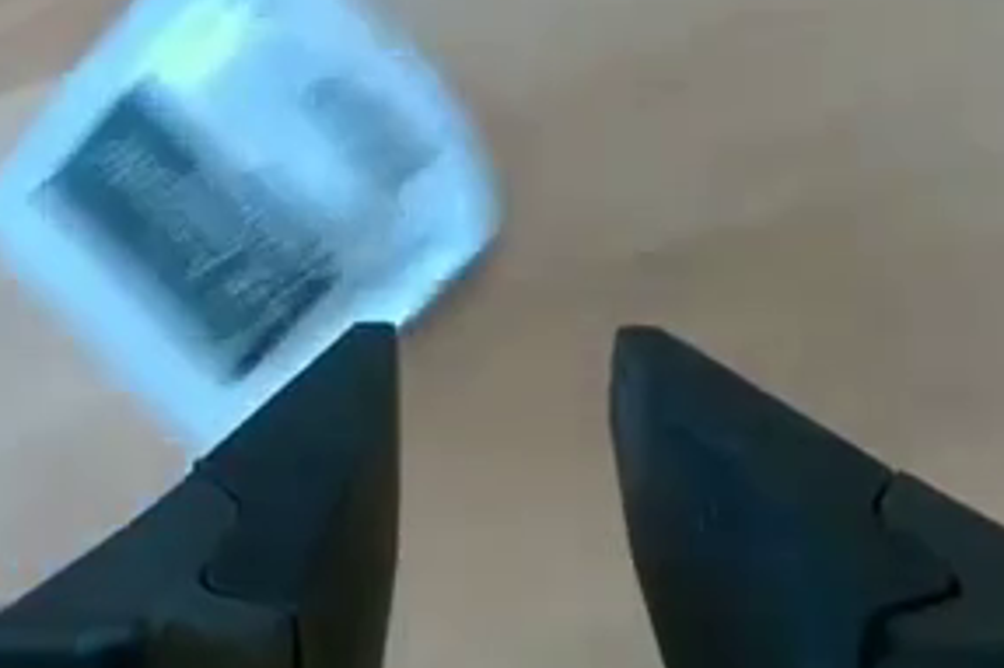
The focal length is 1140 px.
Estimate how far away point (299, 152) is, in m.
0.135
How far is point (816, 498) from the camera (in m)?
0.071
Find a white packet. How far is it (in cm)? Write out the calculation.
Position in the image: (236, 204)
Edges: (84, 342), (393, 32)
Apparent size = √((393 − 84)² + (342 − 32)²) = 438 px
True size ≈ 5.5 cm
Distance from the camera = focal length × true size ÷ apparent size = 1140 × 5.5 ÷ 438 = 14.3 cm
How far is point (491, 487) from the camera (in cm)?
13.4
